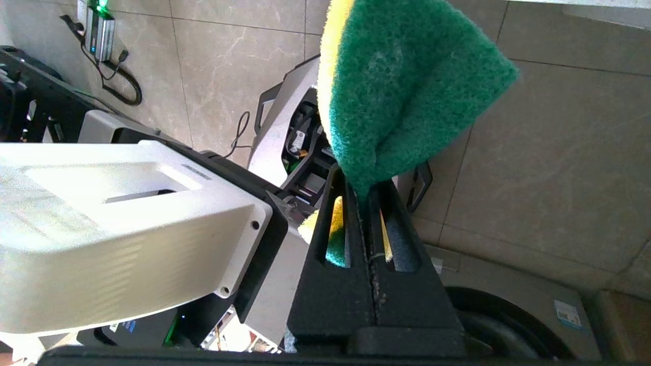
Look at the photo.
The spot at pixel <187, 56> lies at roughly 131.4 cm from the camera.
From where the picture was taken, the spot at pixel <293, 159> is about 110.1 cm away.
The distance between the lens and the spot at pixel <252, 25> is 115.4 cm.
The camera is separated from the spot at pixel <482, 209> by 111.9 cm.
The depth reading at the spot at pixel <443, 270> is 112.6 cm.
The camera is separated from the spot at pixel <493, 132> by 100.5 cm.
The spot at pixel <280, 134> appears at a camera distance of 103.8 cm.
